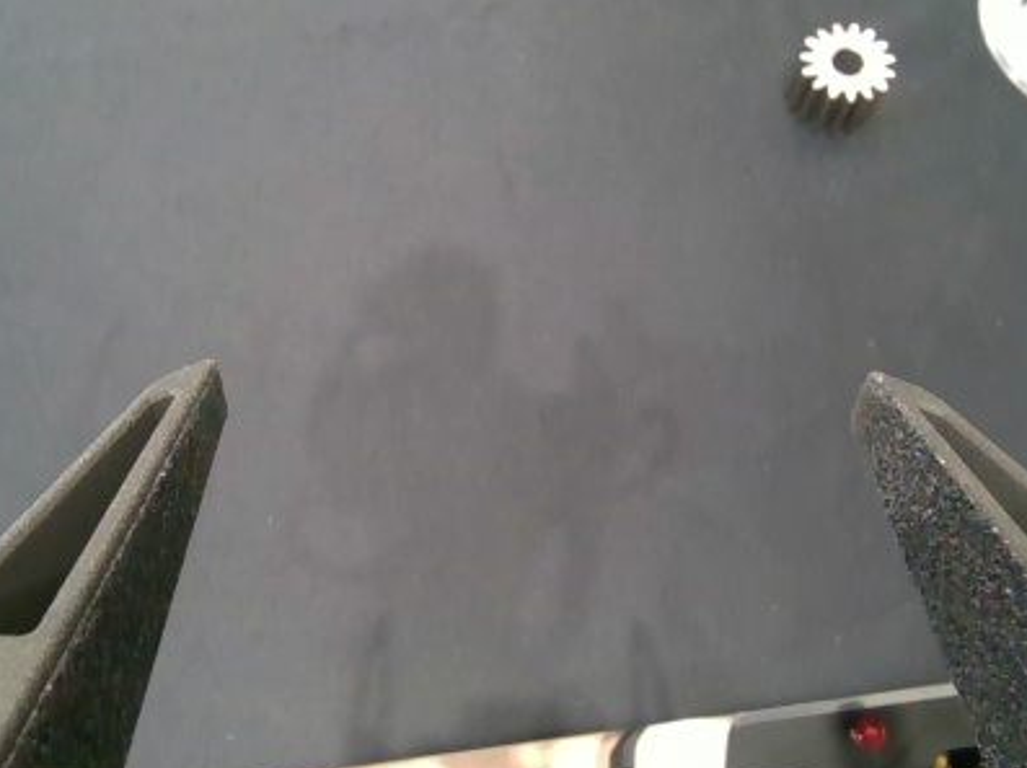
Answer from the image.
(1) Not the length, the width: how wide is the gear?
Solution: 41 mm
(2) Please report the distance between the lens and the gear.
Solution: 383 mm
